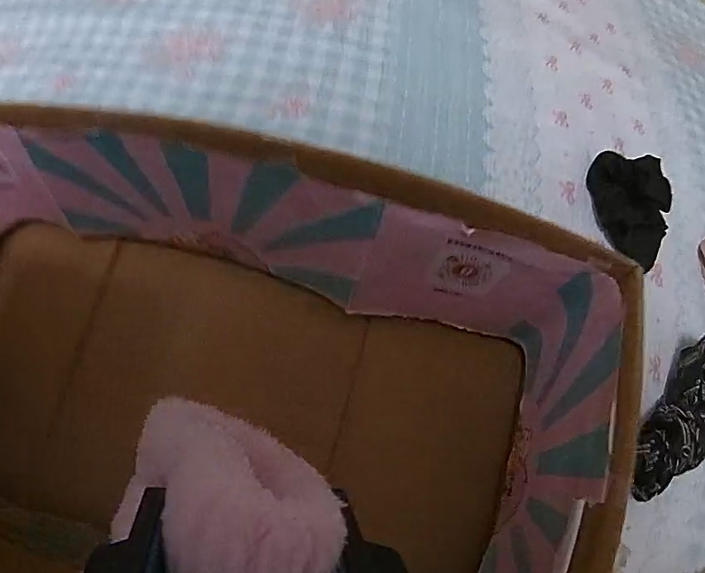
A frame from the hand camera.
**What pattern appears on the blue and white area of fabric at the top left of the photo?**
A checked pattern

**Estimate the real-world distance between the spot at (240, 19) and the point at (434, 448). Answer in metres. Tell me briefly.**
Somewhere around 0.300m.

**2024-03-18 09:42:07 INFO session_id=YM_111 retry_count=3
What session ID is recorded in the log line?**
YM_111

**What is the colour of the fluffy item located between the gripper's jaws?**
The fluffy item is pink.

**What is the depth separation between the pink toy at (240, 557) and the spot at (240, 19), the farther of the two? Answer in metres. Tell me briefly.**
It's 0.240m deeper.

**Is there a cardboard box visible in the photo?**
Yes, there is.

